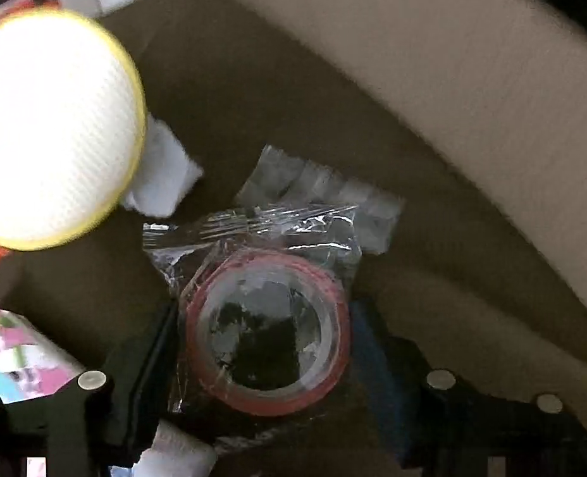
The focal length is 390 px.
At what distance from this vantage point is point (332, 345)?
11.0cm

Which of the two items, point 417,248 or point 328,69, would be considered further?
point 328,69

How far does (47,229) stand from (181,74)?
134 millimetres

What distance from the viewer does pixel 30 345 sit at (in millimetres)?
123

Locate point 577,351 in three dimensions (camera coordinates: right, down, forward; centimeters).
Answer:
(13.6, 5.7, 14.4)

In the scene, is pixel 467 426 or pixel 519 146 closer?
pixel 467 426

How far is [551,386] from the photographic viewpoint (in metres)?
0.138

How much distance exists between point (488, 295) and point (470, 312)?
0.042 ft

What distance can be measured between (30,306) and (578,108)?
0.837ft

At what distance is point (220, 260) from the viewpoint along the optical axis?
11.8 centimetres

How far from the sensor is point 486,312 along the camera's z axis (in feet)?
0.509

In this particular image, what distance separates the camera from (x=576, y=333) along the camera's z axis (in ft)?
0.486

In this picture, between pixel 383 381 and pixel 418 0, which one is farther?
pixel 418 0

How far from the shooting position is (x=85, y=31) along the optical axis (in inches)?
5.51

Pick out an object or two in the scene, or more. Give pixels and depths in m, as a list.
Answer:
- open cardboard box [552, 130]: 0.133 m
- red-rimmed cup [267, 339]: 0.111 m

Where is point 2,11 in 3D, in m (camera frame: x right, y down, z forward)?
(-1.419, -1.086, 1.262)

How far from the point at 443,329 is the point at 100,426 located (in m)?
0.134

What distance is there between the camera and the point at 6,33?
0.119m
